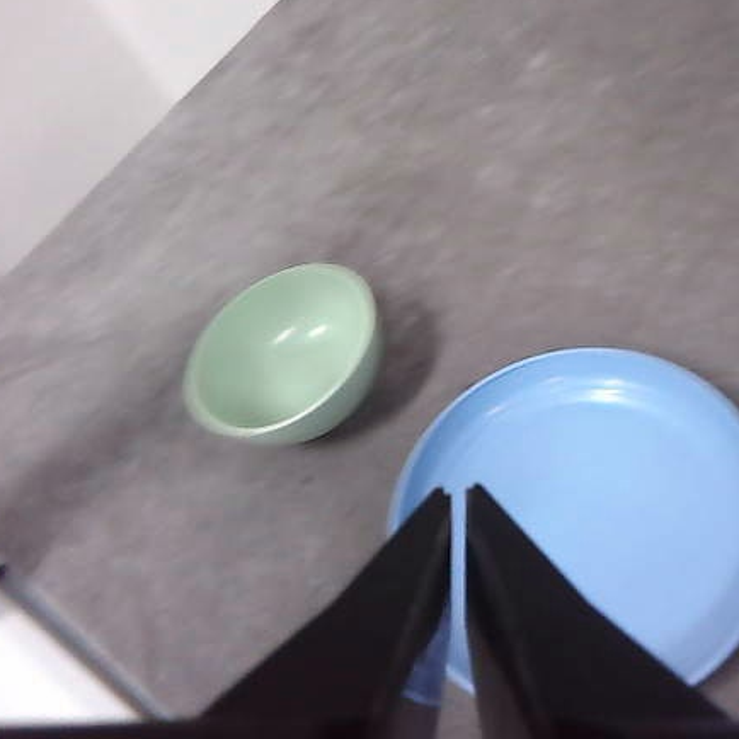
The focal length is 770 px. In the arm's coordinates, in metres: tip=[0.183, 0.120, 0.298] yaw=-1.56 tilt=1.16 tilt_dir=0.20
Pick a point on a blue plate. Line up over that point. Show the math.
Blue plate: pixel (629, 467)
Spot straight below the gripper: below the image
Offset right in the image ≈ -0.007 m
Offset up in the image ≈ 0.171 m
Image right, in the arm's axes = (cos(yaw), sin(yaw)) = (cos(-1.56), sin(-1.56)) = (0.011, -1.000)
Image up, in the arm's axes = (-sin(yaw), cos(yaw)) = (1.000, 0.011)
Move = offset right · image right + offset up · image up = -0.007 · (0.011, -1.000) + 0.171 · (1.000, 0.011) = (0.171, 0.009) m
New position = tip + move = (0.183, 0.120) + (0.171, 0.009) = (0.354, 0.129) m
Length of the move = √(0.171² + 0.009²) = 0.171 m
Lined up before the move (within 0.02 m)? 0.171 ≥ 0.02, so no
